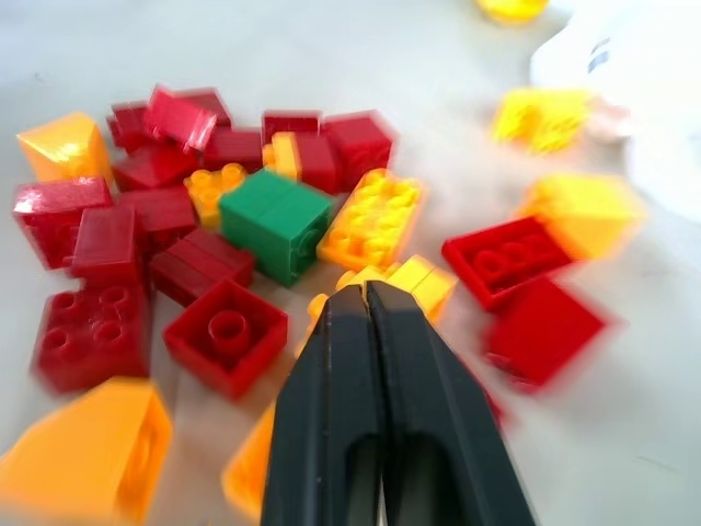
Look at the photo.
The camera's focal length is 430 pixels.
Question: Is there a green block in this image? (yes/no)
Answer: yes

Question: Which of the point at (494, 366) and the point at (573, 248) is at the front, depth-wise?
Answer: the point at (494, 366)

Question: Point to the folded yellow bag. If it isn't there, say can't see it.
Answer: can't see it

